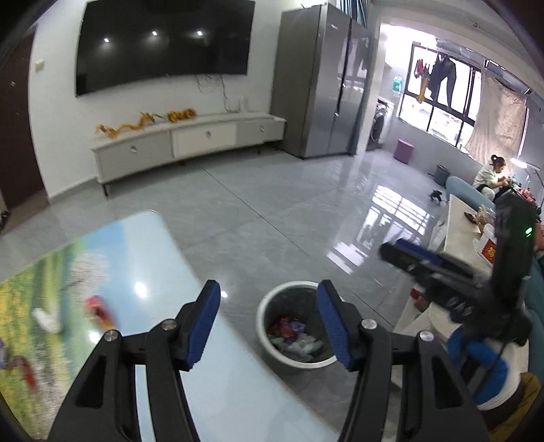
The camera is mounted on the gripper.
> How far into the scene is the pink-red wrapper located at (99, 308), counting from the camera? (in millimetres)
202
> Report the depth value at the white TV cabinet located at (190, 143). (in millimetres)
1516
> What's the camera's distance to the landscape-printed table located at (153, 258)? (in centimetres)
31.9
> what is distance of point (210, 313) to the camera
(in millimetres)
99
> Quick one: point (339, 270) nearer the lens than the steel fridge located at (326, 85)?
Yes
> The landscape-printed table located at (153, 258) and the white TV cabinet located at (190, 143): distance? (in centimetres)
147.7
